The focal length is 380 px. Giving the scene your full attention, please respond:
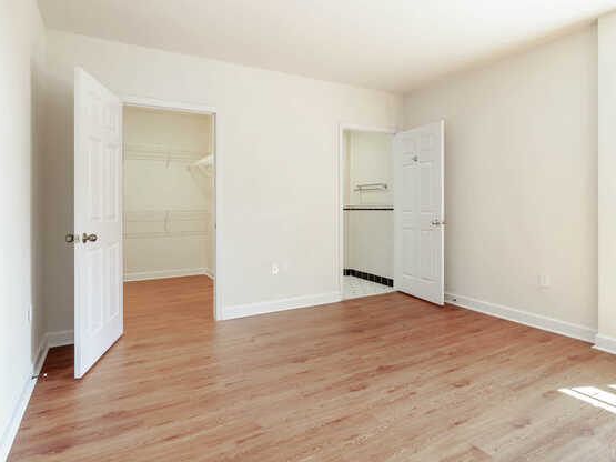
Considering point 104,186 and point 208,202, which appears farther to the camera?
point 208,202

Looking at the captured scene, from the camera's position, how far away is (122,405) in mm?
2208

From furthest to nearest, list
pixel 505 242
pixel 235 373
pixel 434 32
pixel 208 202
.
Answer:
pixel 208 202 → pixel 505 242 → pixel 434 32 → pixel 235 373

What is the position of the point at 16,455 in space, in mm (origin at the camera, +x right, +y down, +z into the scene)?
(-1311, 1011, 1775)

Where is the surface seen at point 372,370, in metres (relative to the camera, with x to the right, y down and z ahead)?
(0.44, 0.95, 2.62)

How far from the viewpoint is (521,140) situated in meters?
3.60

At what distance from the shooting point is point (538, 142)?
3.45 m

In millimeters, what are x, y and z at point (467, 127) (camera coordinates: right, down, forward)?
(1746, -1132, 4139)

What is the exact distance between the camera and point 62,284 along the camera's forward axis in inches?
129

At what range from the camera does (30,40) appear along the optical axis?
8.47 feet

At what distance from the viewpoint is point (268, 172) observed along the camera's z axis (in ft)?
13.5

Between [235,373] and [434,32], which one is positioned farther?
[434,32]

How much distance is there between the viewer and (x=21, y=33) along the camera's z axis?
2326 mm

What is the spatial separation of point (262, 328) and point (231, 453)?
185cm

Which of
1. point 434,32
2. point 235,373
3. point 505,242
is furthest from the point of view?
point 505,242

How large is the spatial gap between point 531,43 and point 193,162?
5.00 metres

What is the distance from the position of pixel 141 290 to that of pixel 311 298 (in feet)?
8.16

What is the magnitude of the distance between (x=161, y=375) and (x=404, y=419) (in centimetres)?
160

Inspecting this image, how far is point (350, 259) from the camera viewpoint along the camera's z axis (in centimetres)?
634

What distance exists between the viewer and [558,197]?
331 centimetres

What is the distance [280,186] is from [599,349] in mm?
3193

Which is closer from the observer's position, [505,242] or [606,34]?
[606,34]

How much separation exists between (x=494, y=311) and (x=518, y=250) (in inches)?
27.2
